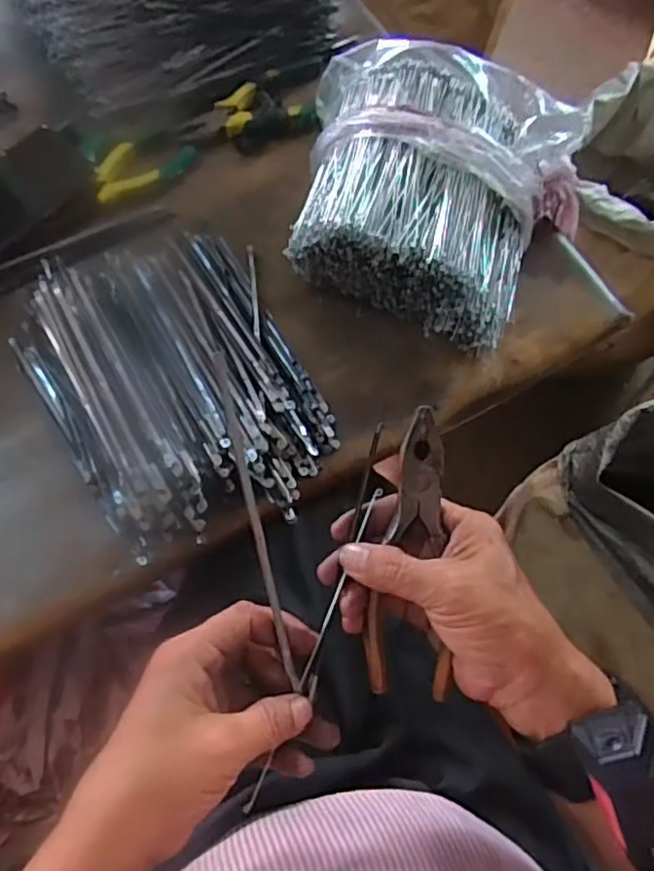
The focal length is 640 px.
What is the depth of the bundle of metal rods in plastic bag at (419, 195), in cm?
50.8
